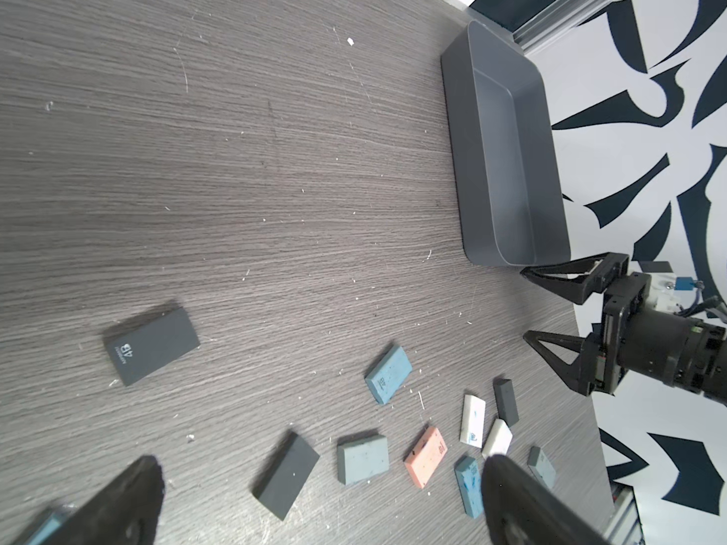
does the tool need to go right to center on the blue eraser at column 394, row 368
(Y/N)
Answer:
Y
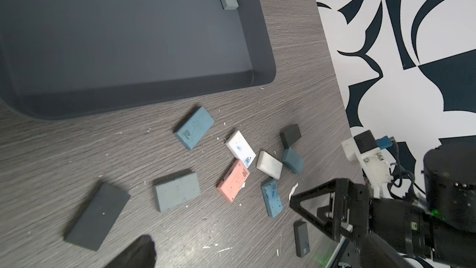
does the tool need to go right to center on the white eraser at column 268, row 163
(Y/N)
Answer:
Y
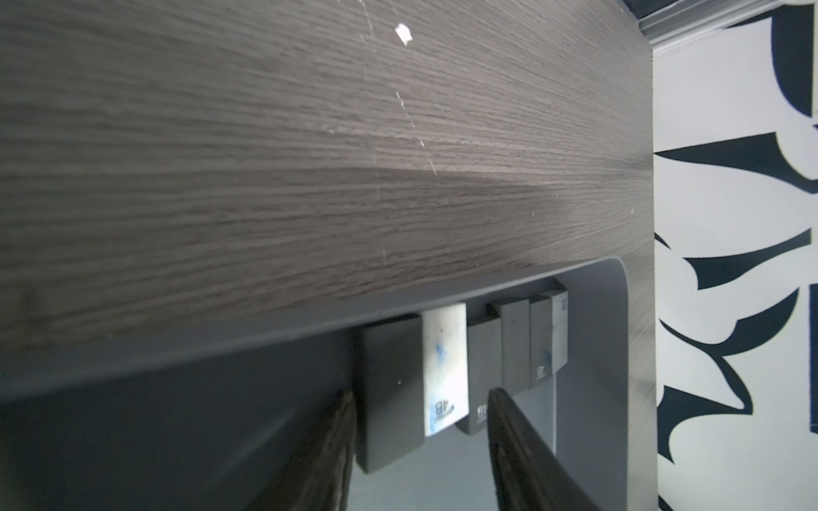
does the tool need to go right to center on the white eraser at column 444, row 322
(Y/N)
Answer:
Y
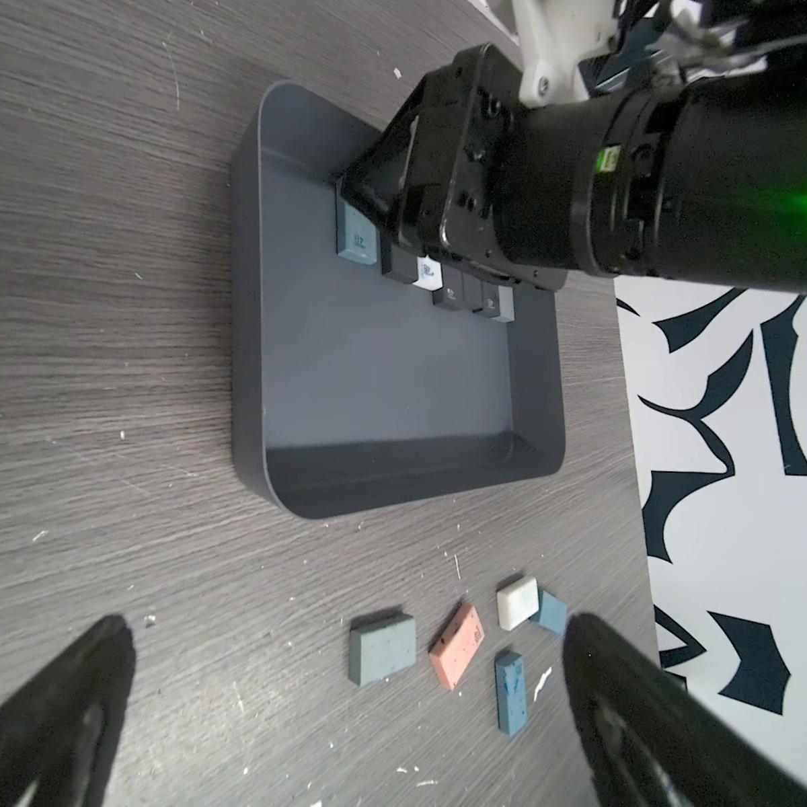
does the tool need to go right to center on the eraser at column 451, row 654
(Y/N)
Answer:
Y
